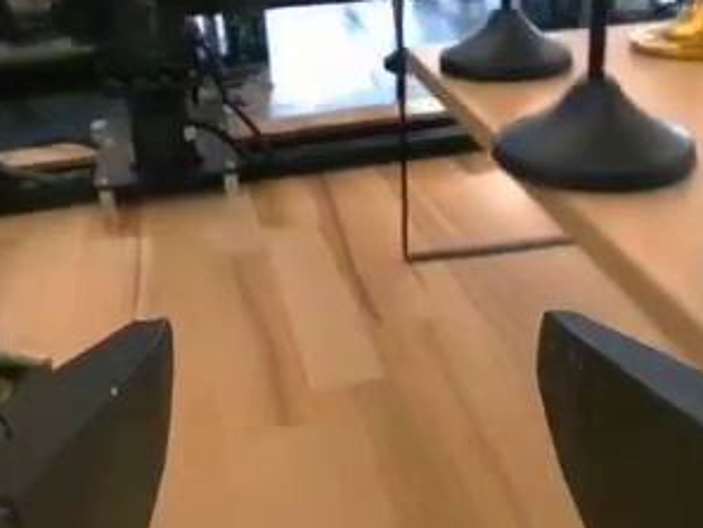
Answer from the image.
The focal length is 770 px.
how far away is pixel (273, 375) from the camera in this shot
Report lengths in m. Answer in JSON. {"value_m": 0.426}
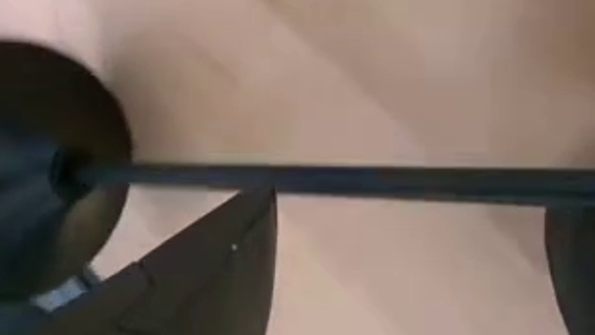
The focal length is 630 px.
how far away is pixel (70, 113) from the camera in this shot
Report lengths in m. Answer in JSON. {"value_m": 0.169}
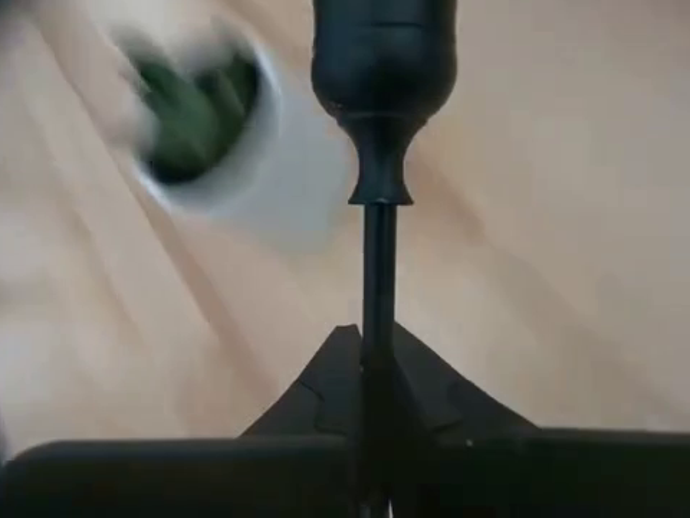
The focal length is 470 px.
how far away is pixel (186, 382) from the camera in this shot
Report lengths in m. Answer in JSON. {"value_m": 0.253}
